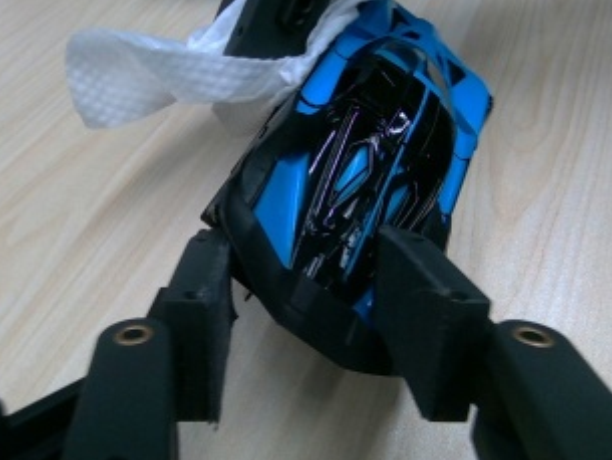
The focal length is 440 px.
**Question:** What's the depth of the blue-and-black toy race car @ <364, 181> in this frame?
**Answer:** 4 in or so.

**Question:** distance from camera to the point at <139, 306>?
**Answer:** Looks like 6 in.

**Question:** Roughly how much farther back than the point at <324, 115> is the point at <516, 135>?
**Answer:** Estimated 3 in.

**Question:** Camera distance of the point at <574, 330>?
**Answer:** I'd say 5 in.

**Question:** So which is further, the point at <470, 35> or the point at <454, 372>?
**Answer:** The point at <470, 35> lies farther out.

